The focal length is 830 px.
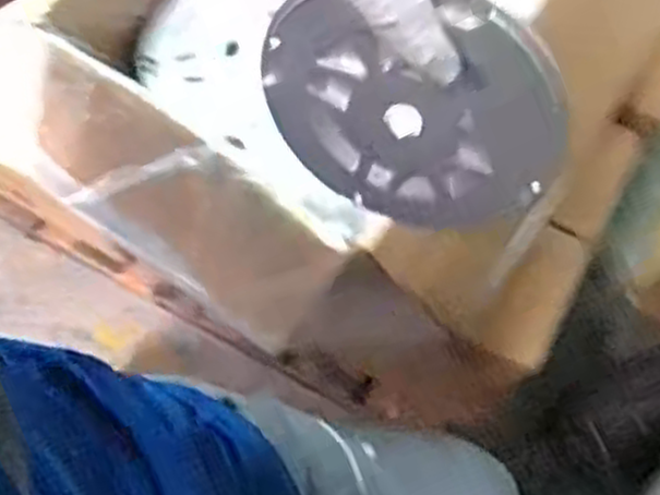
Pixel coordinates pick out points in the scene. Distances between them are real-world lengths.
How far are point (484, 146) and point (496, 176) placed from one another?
0.053ft

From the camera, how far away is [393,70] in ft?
1.173

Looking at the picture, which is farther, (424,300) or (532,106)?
(424,300)

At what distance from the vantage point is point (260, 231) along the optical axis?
1.764 ft

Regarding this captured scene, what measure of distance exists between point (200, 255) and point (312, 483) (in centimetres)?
17.2

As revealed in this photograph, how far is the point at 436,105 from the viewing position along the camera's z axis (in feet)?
1.196

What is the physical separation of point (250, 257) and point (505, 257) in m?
0.194

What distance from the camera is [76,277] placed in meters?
1.322

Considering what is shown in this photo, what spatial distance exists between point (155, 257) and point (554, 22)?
0.311m

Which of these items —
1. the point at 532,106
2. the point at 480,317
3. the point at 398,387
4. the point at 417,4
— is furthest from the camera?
the point at 398,387

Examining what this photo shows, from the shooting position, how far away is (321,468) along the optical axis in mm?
557

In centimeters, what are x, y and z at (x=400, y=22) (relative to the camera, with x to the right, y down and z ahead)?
(2.6, -8.2, 31.5)

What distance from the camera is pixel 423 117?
0.371m

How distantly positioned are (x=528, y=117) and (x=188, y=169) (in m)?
0.258

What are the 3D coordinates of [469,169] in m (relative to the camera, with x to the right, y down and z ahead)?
(0.063, -0.035, 0.382)

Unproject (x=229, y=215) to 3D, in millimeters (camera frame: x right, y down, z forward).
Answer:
(-66, -20, 546)

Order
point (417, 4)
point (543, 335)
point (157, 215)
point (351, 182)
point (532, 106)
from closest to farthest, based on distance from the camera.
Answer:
point (417, 4), point (532, 106), point (351, 182), point (157, 215), point (543, 335)

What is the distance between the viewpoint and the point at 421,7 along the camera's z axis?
31.3cm

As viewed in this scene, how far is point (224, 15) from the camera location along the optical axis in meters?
0.650

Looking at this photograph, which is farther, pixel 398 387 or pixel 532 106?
pixel 398 387

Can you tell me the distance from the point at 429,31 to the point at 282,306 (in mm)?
291

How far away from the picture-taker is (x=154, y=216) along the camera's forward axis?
567 mm

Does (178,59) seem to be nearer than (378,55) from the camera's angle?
No
